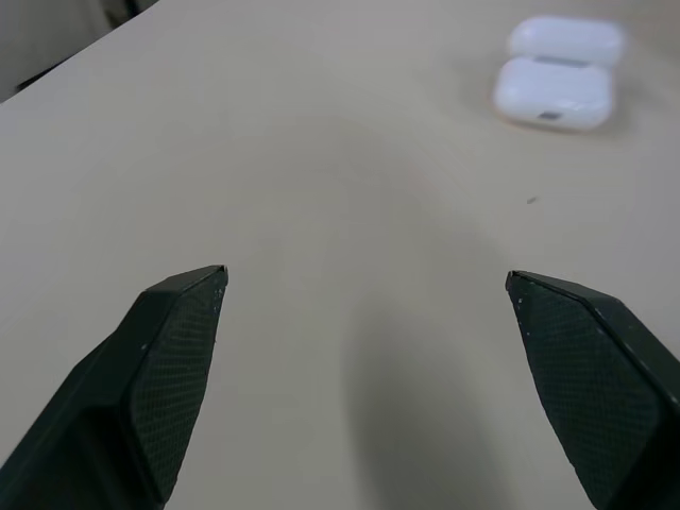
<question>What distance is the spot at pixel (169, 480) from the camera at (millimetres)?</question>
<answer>68 millimetres</answer>
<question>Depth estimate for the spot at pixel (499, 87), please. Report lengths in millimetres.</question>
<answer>204 millimetres</answer>
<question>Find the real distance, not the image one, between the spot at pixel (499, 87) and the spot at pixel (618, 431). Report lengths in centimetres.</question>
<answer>18.3 centimetres</answer>
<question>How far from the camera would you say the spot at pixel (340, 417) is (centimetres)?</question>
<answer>13.0 centimetres</answer>
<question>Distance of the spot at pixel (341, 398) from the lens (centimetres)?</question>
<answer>13.3 centimetres</answer>
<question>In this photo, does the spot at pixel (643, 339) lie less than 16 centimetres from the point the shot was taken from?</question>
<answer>Yes</answer>
